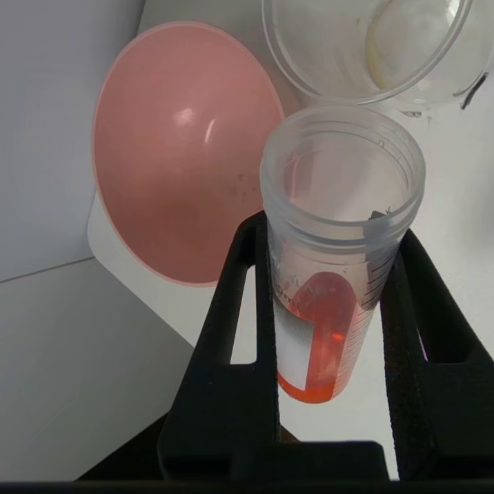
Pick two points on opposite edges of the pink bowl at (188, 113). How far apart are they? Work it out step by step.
Physical size ≈ 15.0 cm
Edge pixels: (151, 269), (210, 26)
Size in pixels = √((210 − 151)² + (269 − 26)²) = 250 px
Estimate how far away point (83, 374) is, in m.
0.547
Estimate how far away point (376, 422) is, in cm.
32.2
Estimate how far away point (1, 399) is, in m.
0.446
